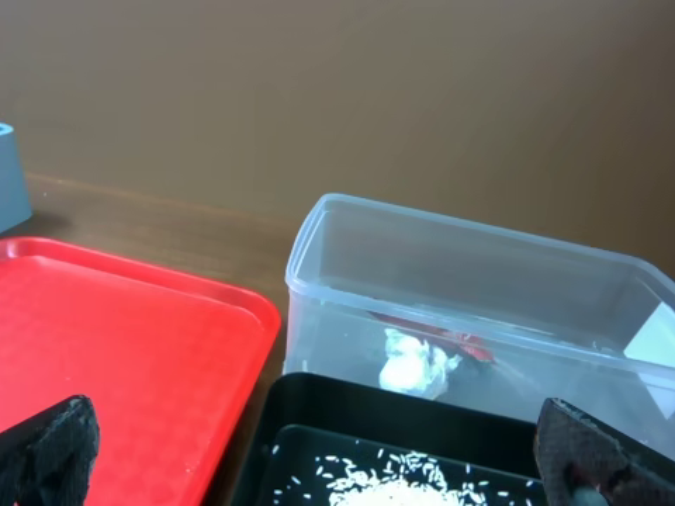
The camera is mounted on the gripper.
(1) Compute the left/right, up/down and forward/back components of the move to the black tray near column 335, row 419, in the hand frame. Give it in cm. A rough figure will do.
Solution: 1 right / 17 down / 17 forward
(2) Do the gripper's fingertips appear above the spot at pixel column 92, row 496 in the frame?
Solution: yes
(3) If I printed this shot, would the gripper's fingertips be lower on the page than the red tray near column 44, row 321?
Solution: yes
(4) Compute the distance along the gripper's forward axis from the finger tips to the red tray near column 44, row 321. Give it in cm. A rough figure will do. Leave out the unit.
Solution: 24
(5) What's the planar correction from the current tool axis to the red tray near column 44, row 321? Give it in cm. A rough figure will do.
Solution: 23 left / 14 down
